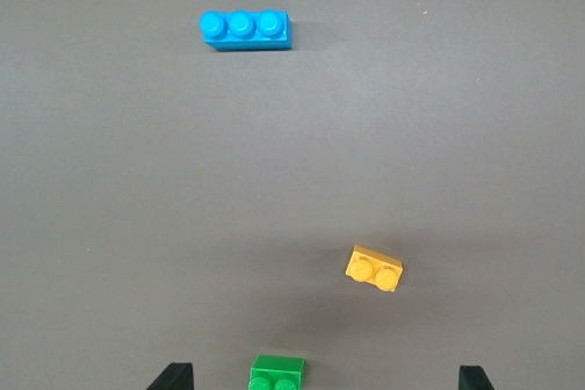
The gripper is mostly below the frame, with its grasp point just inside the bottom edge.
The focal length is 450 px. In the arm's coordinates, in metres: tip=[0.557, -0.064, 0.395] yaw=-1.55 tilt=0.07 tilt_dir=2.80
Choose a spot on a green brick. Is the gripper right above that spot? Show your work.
Green brick: at (274, 374)
Where the gripper would land: (356, 206)
Gap right in the picture ~ -0.103 m
Gap up in the picture ~ -0.199 m
Picture right, in the arm's axes = (cos(yaw), sin(yaw)) = (cos(-1.55), sin(-1.55)) = (0.021, -1.000)
Picture up, in the arm's axes = (-sin(yaw), cos(yaw)) = (1.000, 0.021)
Move = gap right * picture right + gap up * picture up = -0.103 * (0.021, -1.000) + (-0.199) * (1.000, 0.021) = (-0.201, 0.099) m
Target = tip + move = (0.557, -0.064) + (-0.201, 0.099) = (0.356, 0.035) m
Length of the move = sqrt((-0.201)**2 + 0.099**2) = 0.224 m
Lined up (within 0.02 m)? 0.224 >= 0.02, so no
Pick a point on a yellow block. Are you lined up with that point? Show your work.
Yellow block: at (372, 267)
Where the gripper would land: (356, 206)
Gap right in the picture ~ 0.018 m
Gap up in the picture ~ -0.064 m
Picture right, in the arm's axes = (cos(yaw), sin(yaw)) = (cos(-1.55), sin(-1.55)) = (0.021, -1.000)
Picture up, in the arm's axes = (-sin(yaw), cos(yaw)) = (1.000, 0.021)
Move = gap right * picture right + gap up * picture up = 0.018 * (0.021, -1.000) + (-0.064) * (1.000, 0.021) = (-0.064, -0.019) m
Target = tip + move = (0.557, -0.064) + (-0.064, -0.019) = (0.493, -0.083) m
Length of the move = sqrt((-0.064)**2 + (-0.019)**2) = 0.067 m
Lined up (within 0.02 m)? 0.067 >= 0.02, so no
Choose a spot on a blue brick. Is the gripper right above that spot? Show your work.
Blue brick: at (238, 29)
Where the gripper would land: (356, 206)
Gap right in the picture ~ -0.122 m
Gap up in the picture ~ 0.203 m
Picture right, in the arm's axes = (cos(yaw), sin(yaw)) = (cos(-1.55), sin(-1.55)) = (0.021, -1.000)
Picture up, in the arm's axes = (-sin(yaw), cos(yaw)) = (1.000, 0.021)
Move = gap right * picture right + gap up * picture up = -0.122 * (0.021, -1.000) + 0.203 * (1.000, 0.021) = (0.200, 0.126) m
Target = tip + move = (0.557, -0.064) + (0.200, 0.126) = (0.757, 0.062) m
Length of the move = sqrt(0.200**2 + 0.126**2) = 0.236 m
Lined up (within 0.02 m)? 0.236 >= 0.02, so no
